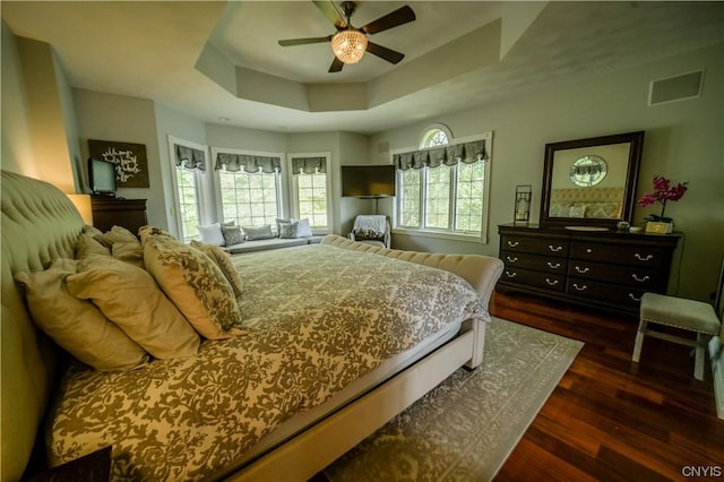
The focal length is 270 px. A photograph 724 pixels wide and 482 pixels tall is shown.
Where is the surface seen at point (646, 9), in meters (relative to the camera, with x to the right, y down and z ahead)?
(2.01, -1.63, 1.90)

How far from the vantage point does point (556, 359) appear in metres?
2.11

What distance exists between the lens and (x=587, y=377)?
190 cm

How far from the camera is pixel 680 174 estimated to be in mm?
2562

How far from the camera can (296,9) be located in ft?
7.70

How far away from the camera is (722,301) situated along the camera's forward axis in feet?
6.85

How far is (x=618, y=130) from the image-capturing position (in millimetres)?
2852

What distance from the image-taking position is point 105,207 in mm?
2518

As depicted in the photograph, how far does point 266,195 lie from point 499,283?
4.28 meters

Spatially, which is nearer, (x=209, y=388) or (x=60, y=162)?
(x=209, y=388)

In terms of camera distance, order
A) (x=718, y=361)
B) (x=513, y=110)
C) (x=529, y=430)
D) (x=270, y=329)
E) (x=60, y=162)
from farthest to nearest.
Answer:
(x=513, y=110) → (x=60, y=162) → (x=718, y=361) → (x=529, y=430) → (x=270, y=329)

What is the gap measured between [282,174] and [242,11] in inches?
120

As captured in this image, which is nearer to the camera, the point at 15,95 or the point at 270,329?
the point at 270,329

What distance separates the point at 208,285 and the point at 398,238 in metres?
4.41

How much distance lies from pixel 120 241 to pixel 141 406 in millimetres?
1369

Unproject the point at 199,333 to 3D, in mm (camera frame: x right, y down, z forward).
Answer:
(-629, 357, 1041)

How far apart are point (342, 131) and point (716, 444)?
5307 millimetres

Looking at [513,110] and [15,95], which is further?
[513,110]

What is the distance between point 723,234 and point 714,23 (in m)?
1.73

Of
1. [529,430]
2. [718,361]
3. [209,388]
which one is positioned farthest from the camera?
[718,361]

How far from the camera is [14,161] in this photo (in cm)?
195

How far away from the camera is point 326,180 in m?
5.30

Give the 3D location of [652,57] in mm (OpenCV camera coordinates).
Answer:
(2757, -1747, 2555)
